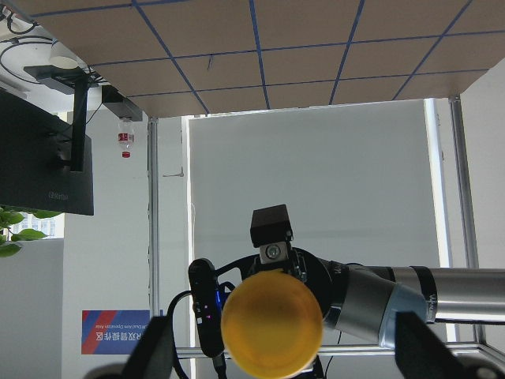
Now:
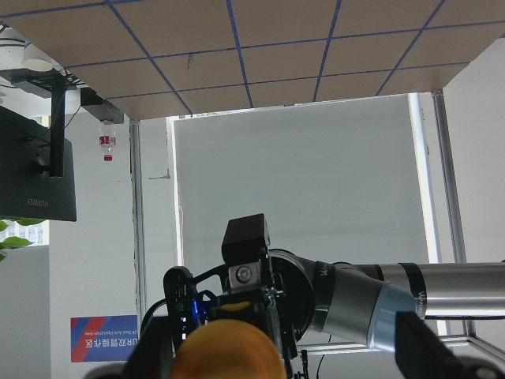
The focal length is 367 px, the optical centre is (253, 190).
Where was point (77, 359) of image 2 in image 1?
[87, 352]
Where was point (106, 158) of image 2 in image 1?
[124, 154]
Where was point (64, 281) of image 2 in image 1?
[77, 274]
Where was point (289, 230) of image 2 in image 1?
[301, 232]
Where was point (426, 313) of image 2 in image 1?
[436, 315]
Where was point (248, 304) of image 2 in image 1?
moved
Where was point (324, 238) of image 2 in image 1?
[335, 240]
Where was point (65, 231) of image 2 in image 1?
[79, 226]
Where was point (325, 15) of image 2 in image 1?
[345, 20]
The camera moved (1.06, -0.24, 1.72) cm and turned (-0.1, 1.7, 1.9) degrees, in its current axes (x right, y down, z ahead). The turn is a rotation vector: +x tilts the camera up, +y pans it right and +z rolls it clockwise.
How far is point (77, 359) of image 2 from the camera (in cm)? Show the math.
Match in image 1: (87, 352)
Lens distortion: small
Corrected for the turn = (87, 352) rotated by (0.1, -1.7, -1.9) degrees = (79, 359)
Disparity in x = 79 − 77 = 2 px, too small to triangulate
Depth ≈ 242.2 cm
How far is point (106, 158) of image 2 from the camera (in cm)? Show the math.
Match in image 1: (124, 154)
Lens distortion: small
Corrected for the turn = (124, 154) rotated by (0.1, -1.7, -1.9) degrees = (110, 157)
Disparity in x = 110 − 106 = 4 px, too small to triangulate
Depth ≈ 145.3 cm
